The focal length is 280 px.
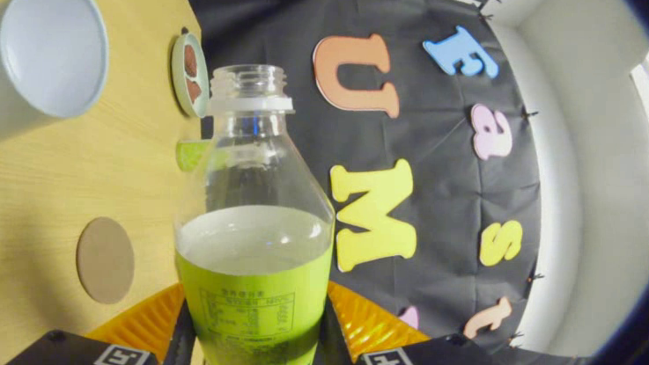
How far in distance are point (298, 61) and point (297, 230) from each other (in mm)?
849

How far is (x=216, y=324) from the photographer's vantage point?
9.4 cm

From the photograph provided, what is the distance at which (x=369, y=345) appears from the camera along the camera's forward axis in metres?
0.088

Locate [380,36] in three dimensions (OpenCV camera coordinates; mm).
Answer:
(237, -597, 895)

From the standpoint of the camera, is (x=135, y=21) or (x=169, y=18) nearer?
(x=135, y=21)

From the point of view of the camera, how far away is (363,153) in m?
0.860

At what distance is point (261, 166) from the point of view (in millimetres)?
98

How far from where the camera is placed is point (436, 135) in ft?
3.070

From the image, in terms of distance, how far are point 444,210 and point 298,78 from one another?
69.6 cm

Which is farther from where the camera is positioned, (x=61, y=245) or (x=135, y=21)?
(x=135, y=21)

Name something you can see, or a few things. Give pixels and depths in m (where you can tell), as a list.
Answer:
- round brown coaster (105, 260): 0.249 m
- clear uncapped bottle (254, 216)
- white cup (21, 63)

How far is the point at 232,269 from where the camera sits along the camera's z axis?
8.7 cm

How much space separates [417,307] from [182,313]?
3.196 feet

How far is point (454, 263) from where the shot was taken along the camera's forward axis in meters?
0.927

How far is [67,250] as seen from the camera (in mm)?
185

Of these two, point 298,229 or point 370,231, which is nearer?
point 298,229

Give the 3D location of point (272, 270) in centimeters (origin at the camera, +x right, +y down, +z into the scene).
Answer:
(-1.6, 3.4, 8.9)

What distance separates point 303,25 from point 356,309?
963 millimetres
